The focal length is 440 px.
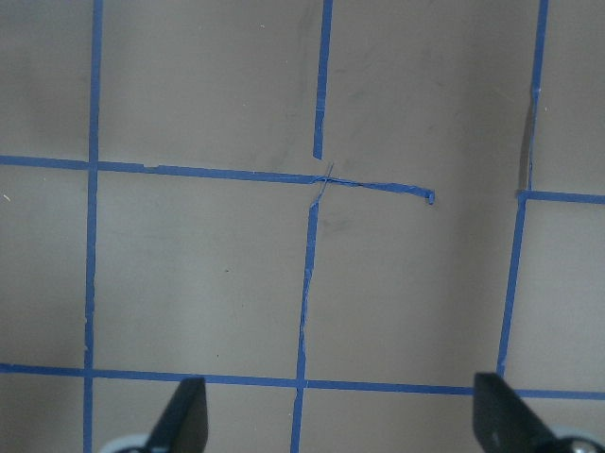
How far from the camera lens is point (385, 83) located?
0.480 m

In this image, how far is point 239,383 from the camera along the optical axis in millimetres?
514

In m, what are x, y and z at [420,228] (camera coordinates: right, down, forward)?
(0.133, 0.001, 0.500)

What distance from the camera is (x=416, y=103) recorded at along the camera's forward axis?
48.4 cm

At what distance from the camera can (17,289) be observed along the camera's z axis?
0.492 meters

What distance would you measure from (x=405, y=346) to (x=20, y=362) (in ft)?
1.461

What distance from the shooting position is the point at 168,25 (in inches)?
18.31

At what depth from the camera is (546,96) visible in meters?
0.488

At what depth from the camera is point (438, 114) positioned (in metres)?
0.486

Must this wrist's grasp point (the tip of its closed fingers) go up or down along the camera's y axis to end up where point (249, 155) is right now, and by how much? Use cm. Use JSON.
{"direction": "up", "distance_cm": 13.8}

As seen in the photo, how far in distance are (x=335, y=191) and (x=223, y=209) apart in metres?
0.126

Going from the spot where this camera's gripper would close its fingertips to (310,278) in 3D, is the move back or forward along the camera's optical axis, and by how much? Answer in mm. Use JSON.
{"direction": "forward", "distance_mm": 342}

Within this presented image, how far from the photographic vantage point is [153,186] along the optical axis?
0.484 m

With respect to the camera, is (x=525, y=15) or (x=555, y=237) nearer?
(x=525, y=15)

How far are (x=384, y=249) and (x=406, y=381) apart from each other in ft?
0.532

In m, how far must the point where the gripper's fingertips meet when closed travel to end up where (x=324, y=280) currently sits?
0.343

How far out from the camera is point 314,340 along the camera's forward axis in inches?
20.13

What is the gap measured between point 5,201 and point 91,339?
180mm

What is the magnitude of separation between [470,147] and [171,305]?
382 mm

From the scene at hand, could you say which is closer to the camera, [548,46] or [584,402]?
[548,46]

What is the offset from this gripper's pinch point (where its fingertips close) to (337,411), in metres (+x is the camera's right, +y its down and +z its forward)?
(0.027, 0.161, 0.362)

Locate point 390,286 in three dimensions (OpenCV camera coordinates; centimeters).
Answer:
(10.1, 6.8, 50.7)

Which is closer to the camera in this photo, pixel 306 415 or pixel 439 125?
pixel 439 125

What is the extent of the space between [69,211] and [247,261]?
0.666 ft

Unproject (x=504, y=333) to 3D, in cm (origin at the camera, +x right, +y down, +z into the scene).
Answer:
(23.7, 12.5, 51.9)
